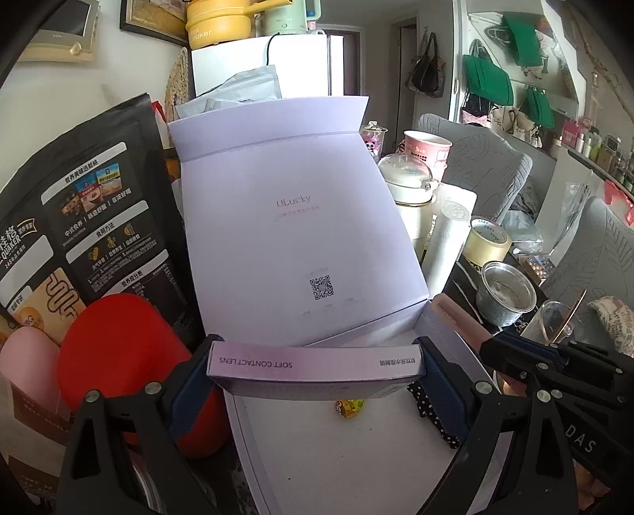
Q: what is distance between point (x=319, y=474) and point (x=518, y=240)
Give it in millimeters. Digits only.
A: 1727
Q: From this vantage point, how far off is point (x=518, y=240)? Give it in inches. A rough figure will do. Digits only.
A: 47
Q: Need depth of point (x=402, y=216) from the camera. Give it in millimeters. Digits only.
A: 276
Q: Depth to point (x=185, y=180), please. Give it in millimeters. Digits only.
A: 222
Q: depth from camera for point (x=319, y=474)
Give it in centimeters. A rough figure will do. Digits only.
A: 16
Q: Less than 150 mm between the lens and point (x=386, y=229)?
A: no
